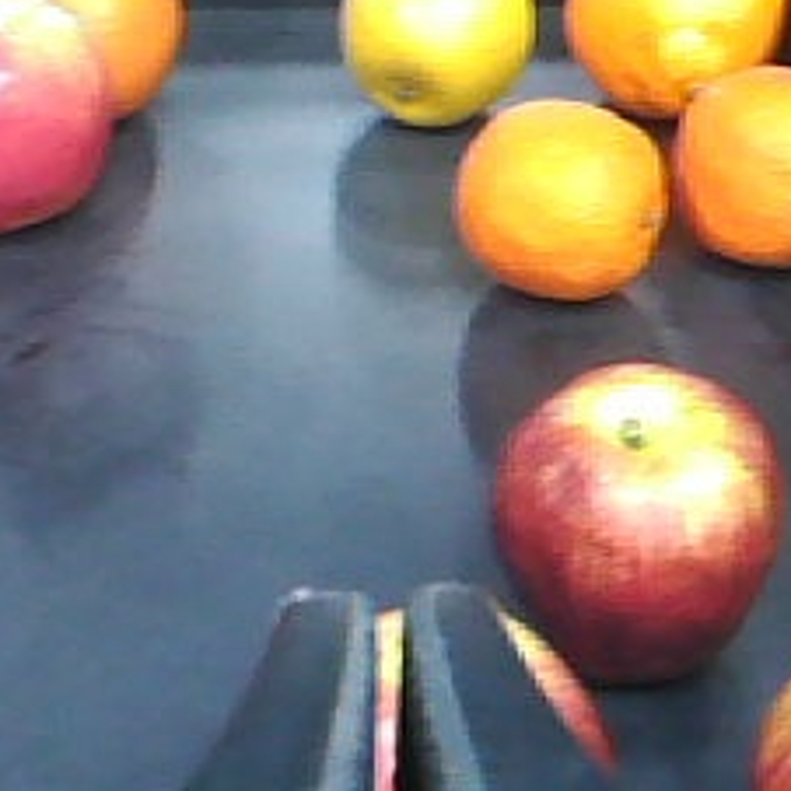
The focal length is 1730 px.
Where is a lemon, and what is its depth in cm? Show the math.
Location: (435, 12)
Endpoints: (341, 28), (533, 28)
Apparent size = 533 - 341 = 192 px
True size ≈ 8.4 cm
Distance from the camera = focal length × true size / apparent size = 1730 × 8.4 / 192 = 75.7 cm
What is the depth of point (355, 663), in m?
0.10
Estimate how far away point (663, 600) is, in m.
0.43
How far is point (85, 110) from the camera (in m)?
0.66
